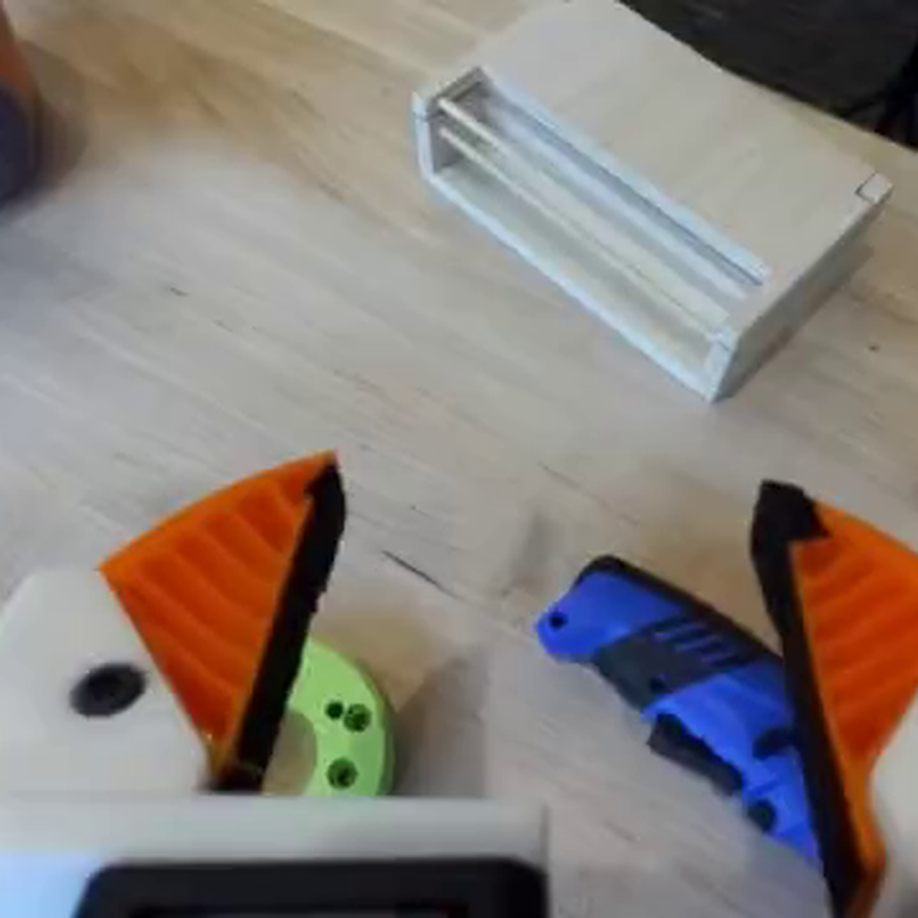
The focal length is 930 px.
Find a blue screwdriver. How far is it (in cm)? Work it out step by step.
Location: (684, 687)
Edge pixels: (668, 759), (757, 641)
Size in the image = √((757 − 668)² + (759 − 641)²) = 148 px
Physical size ≈ 5.2 cm
Depth = focal length × physical size ÷ size in the image = 930 × 5.2 ÷ 148 = 32.7 cm
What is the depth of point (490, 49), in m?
0.426
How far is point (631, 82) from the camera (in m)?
0.419
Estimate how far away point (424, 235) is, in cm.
44.5
